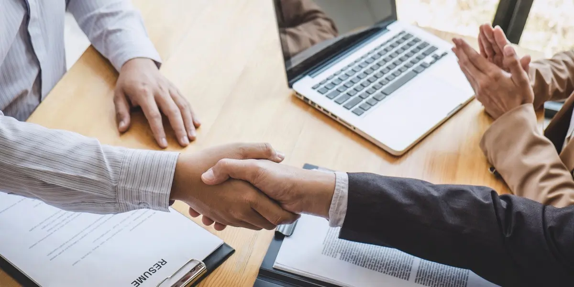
How far off is the white shirt cuff at x=146, y=180 from whoever took this picture, in metres? Number only.
Answer: 1.19
Report the depth value at the spot at pixel x=374, y=137. Report lengths in metres. Number only.
Answer: 1.34
How far does the laptop keyboard lie from the point of view of this shot, in metres? Number only.
Answer: 1.46
